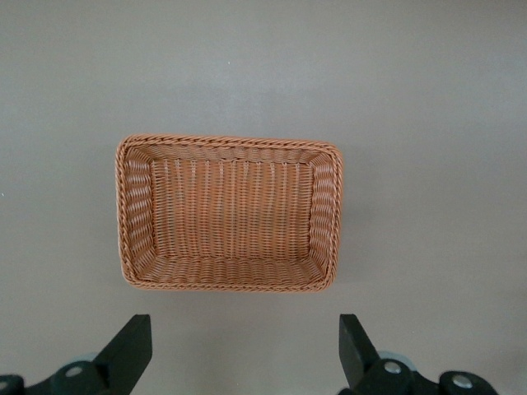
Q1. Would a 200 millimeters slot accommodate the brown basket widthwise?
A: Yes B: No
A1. B

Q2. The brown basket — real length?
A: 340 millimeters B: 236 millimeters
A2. A

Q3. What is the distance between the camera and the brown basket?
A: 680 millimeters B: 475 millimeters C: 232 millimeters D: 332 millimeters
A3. B

